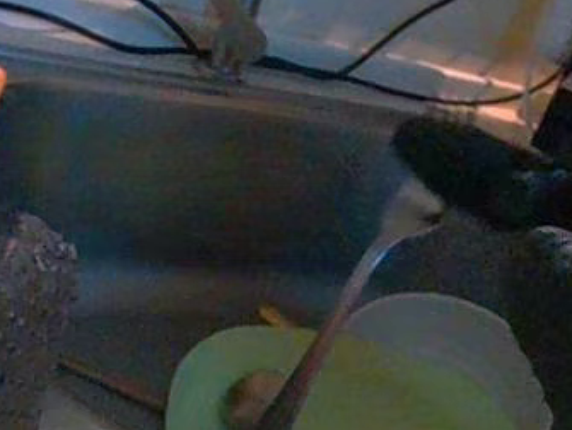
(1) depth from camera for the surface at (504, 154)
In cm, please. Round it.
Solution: 21 centimetres.
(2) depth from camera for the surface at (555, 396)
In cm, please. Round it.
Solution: 9 centimetres.
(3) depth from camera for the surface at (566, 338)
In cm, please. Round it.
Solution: 9 centimetres.
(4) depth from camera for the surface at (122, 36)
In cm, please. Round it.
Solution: 52 centimetres.
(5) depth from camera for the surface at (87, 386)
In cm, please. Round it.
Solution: 45 centimetres.
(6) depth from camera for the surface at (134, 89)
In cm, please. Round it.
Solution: 46 centimetres.
